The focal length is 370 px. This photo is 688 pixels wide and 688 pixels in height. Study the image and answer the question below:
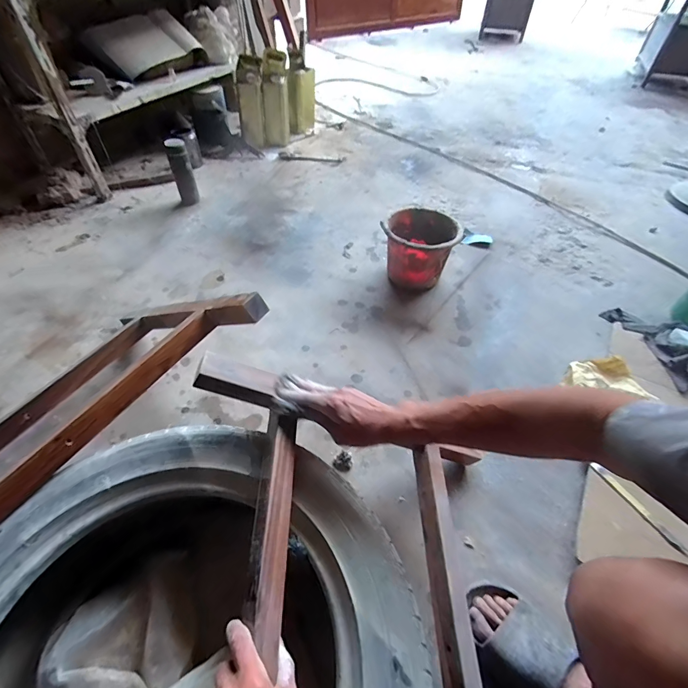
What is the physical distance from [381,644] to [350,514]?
0.443 ft

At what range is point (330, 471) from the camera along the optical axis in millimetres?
534

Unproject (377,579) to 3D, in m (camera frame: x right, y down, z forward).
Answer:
(0.040, 0.280, 0.442)

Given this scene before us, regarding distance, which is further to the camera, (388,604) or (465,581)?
(465,581)

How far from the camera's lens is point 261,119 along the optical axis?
1.65 m

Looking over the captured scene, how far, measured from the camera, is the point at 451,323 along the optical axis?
1011 millimetres

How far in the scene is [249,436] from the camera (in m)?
0.56

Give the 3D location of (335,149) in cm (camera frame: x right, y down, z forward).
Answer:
(-3.9, -92.0, 175.9)

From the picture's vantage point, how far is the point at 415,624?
1.391ft

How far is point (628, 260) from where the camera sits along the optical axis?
1231mm

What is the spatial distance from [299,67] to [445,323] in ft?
4.67

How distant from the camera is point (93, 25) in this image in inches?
53.02

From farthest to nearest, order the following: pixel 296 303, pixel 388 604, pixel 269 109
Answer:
1. pixel 269 109
2. pixel 296 303
3. pixel 388 604

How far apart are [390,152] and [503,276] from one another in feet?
3.13

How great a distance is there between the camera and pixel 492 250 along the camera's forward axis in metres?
1.24

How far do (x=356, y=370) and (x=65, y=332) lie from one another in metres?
0.74

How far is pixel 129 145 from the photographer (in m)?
1.78

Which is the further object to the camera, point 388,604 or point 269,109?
point 269,109

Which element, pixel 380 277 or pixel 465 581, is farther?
pixel 380 277

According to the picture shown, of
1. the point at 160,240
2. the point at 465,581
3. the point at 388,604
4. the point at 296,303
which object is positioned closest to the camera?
the point at 388,604

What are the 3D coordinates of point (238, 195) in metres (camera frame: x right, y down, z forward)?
(-0.401, -0.565, 1.418)

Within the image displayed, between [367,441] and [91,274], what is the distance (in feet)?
3.37

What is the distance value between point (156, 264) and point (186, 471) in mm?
810
